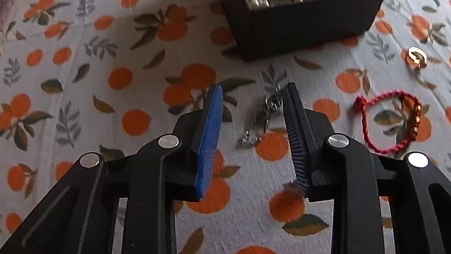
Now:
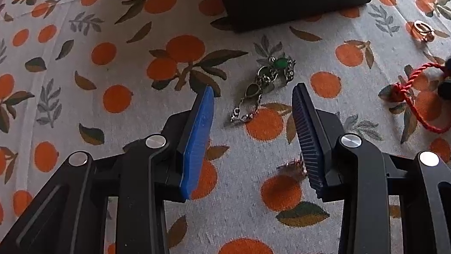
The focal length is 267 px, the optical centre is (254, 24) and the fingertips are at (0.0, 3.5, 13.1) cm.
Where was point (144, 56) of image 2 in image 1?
[159, 82]
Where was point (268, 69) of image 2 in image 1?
[275, 97]
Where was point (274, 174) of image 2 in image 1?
[280, 190]
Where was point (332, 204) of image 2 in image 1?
[321, 203]
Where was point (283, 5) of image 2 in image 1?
[288, 38]
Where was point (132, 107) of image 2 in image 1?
[150, 130]
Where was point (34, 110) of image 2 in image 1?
[53, 130]
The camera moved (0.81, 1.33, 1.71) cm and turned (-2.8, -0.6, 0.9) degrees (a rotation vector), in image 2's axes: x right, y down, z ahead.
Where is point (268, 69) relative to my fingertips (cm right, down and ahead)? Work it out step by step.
In image 1: (275, 97)
Lens distortion: small
Without the rotation = (275, 97) rotated by (2.8, 0.6, -0.9) degrees = (279, 83)
Disparity in y = 83 - 69 = 14 px
Pixels from centre = 83 - 24 = 59 px
Depth = (focal length · move down - pixels from centre · move ahead) / disparity = (267 · 1.33 - 59 · 1.71) / 14 = (355.11 - 100.89) / 14 = 254.22 / 14 = 18.2 cm
Right of the camera = (x - centre x) · depth / focal length = (268 - 254) · 18.2 / 267 = 1.0 cm
Down from the camera = (y - centre y) · depth / focal length = (69 - 24) · 18.2 / 267 = 3.1 cm
Offset = (right, down, depth) - fingertips = (1.0, 3.1, 18.2) - (0.0, 3.5, 13.1) = (1.0, -0.4, 5.1) cm
Would closing now pinch that exact spot? no
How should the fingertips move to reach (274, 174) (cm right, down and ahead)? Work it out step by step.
In image 1: (280, 190)
Lens distortion: too large to triangulate
Estimated depth ≈ 12.6 cm
Right of the camera ≈ 1.1 cm
Down from the camera ≈ 8.0 cm
Offset = (right, down, depth) - fingertips = (1.1, 8.0, 12.6) - (0.0, 3.5, 13.1) = (1.1, 4.5, -0.5) cm
Would closing now pinch that exact spot? no
